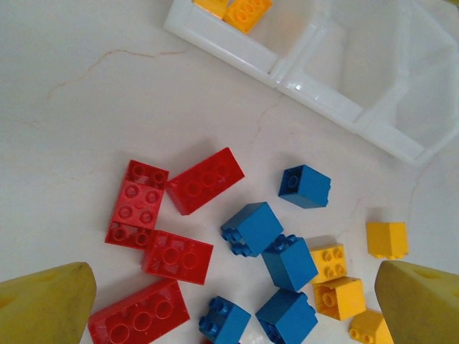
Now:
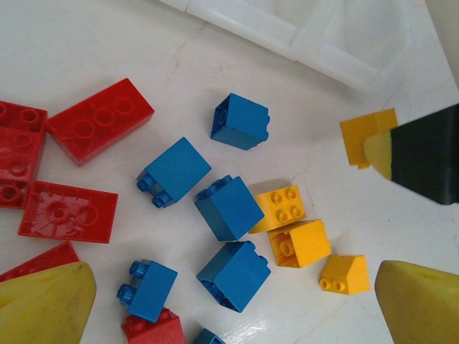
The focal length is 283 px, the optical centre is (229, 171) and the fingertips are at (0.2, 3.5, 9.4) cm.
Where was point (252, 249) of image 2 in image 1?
[305, 299]
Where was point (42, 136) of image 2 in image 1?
[163, 192]
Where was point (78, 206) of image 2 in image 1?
[185, 252]
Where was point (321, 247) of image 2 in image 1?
[358, 304]
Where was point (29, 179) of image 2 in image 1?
[153, 227]
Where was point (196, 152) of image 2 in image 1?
[274, 215]
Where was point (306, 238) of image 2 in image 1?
[348, 295]
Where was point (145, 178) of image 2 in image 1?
[234, 233]
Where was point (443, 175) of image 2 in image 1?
out of view
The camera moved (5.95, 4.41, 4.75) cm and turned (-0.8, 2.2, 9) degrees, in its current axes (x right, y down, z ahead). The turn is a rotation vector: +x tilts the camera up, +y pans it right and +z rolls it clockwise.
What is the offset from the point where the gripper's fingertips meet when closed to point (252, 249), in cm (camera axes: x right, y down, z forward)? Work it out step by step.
Same point in image 1: (305, 299)
Lens distortion: small
Without the rotation = (305, 299) rotated by (0.8, -2.2, -9) degrees = (311, 281)
Shift in x = 311 - 252 = 59 px
Pixels from centre = 311 - 229 = 82 px
Depth = (focal length * move right - pixels from centre * move ahead) / shift = (283 * 5.95 - 82 * 4.75) / 59 = (1683.85 - 389.5) / 59 = 1294.35 / 59 = 21.9 cm
Right of the camera = (x - centre x) * depth / focal length = (252 - 229) * 21.9 / 283 = 1.8 cm
Down from the camera = (y - centre y) * depth / focal length = (249 - 171) * 21.9 / 283 = 6.0 cm
Offset = (right, down, depth) - fingertips = (1.8, 6.0, 21.9) - (0.2, 3.5, 9.4) = (1.6, 2.5, 12.5) cm
If I closed now, would that point be between the fingertips? no
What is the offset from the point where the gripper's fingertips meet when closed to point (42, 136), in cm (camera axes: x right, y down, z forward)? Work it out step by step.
Same point in image 1: (163, 192)
Lens distortion: small
Without the rotation = (163, 192) rotated by (0.8, -2.2, -9) degrees = (155, 199)
Shift in x = 155 - 42 = 113 px
Pixels from centre = 155 - 229 = -74 px
Depth = (focal length * move right - pixels from centre * move ahead) / shift = (283 * 5.95 - (-74) * 4.75) / 113 = (1683.85 - (-351.5)) / 113 = 2035.35 / 113 = 18.0 cm
Right of the camera ≈ -12.1 cm
Down from the camera ≈ -2.3 cm
Offset = (right, down, depth) - fingertips = (-12.1, -2.3, 18.0) - (0.2, 3.5, 9.4) = (-12.3, -5.8, 8.6) cm
If I closed now, would that point be between the fingertips? no
